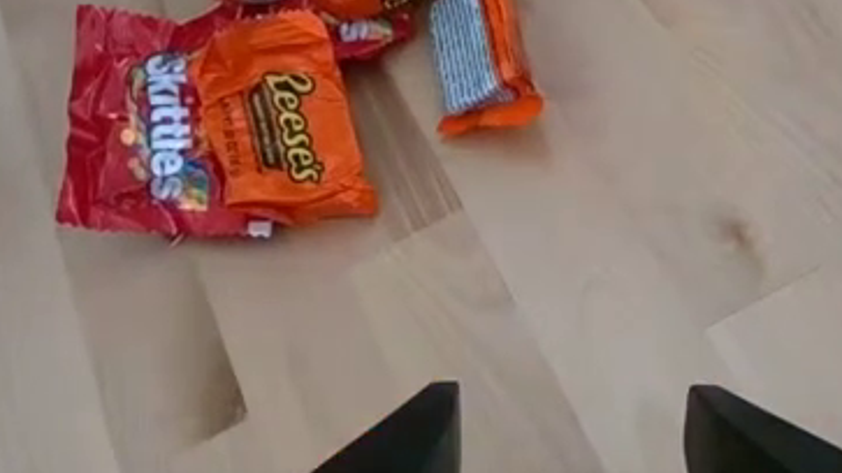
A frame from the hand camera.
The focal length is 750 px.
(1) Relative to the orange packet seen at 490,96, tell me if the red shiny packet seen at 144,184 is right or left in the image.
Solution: left
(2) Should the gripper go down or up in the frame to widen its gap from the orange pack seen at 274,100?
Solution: down
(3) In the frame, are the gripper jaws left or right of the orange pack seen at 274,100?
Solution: right
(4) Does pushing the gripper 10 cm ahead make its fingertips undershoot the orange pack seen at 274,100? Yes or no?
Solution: Yes
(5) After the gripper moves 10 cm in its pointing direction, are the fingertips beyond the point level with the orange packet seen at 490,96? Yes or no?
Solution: No
